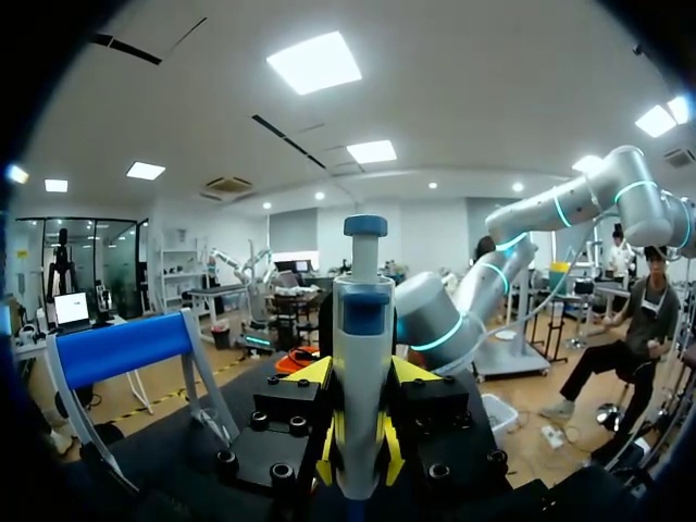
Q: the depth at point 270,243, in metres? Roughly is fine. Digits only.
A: 6.27
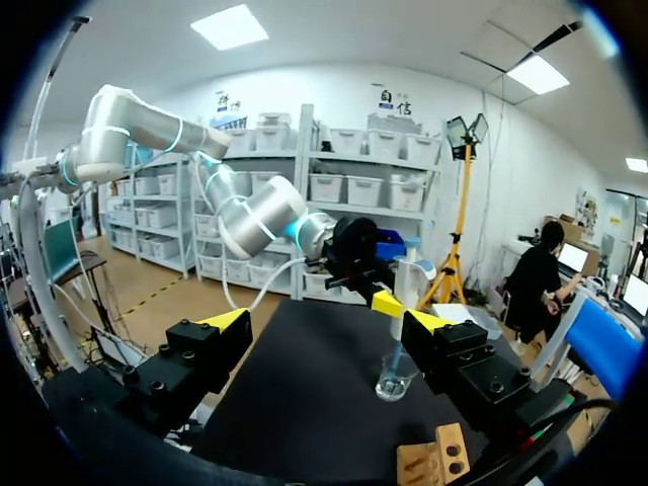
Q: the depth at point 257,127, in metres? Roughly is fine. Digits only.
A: 1.70
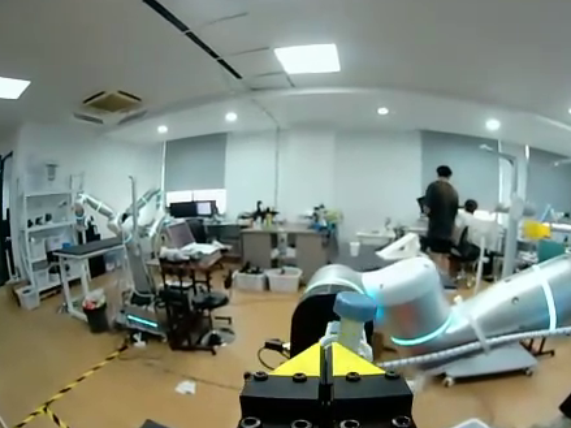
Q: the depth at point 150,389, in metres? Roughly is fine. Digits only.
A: 1.39
